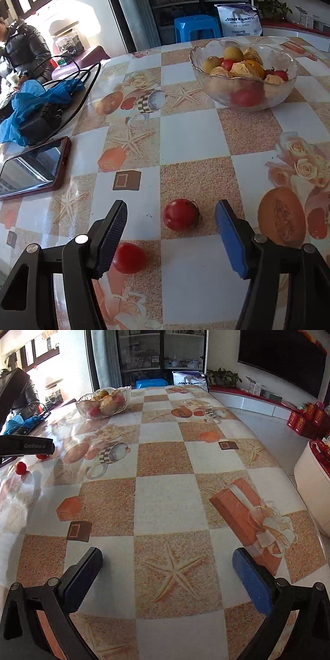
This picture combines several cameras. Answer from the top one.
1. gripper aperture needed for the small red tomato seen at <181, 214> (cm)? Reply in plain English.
The width across the small red tomato seen at <181, 214> works out to 2.5 cm.
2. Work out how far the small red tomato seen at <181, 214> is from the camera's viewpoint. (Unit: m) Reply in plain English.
The z-distance from the camera to the small red tomato seen at <181, 214> is 0.111 m.
